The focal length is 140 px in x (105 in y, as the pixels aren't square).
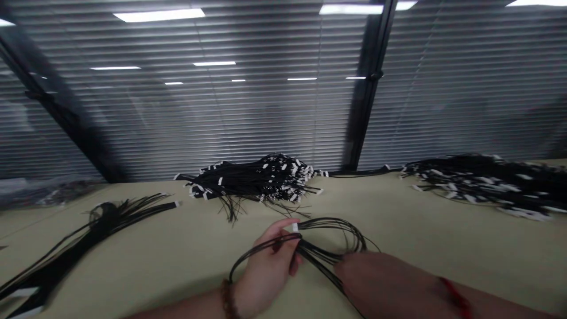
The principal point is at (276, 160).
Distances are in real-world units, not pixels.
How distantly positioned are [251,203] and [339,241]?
0.249 meters

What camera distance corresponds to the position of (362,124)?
529 millimetres

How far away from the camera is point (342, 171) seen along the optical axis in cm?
63.3

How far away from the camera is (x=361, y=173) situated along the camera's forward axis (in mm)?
605

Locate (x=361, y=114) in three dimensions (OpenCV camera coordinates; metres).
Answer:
(0.317, -0.228, 0.523)

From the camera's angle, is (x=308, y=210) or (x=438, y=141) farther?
(x=438, y=141)

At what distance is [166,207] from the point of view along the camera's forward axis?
416mm

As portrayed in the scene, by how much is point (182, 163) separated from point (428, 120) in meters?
1.044

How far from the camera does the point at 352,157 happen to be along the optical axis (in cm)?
61.5

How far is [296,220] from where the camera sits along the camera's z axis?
245mm

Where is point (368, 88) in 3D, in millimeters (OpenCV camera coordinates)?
(312, -323, 472)

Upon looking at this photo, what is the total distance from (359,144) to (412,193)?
275mm

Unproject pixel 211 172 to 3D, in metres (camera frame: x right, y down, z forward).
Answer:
(-0.239, 0.056, 0.519)

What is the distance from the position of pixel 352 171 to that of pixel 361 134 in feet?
0.691

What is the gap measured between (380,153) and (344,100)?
1.175ft

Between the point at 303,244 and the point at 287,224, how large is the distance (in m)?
0.047

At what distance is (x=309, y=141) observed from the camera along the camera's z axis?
0.606m

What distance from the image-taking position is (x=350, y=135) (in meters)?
0.590

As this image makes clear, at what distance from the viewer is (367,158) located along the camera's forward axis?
2.058ft
